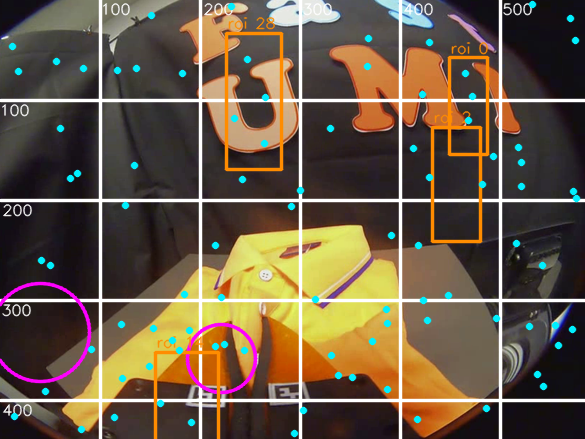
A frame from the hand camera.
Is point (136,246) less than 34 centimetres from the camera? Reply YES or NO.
NO
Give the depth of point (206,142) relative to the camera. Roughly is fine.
~66 centimetres
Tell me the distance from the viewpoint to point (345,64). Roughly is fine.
~49 centimetres
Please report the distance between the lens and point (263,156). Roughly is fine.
~65 centimetres
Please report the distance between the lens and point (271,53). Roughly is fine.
~50 centimetres
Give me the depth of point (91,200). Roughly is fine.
~47 centimetres
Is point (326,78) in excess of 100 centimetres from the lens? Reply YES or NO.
NO
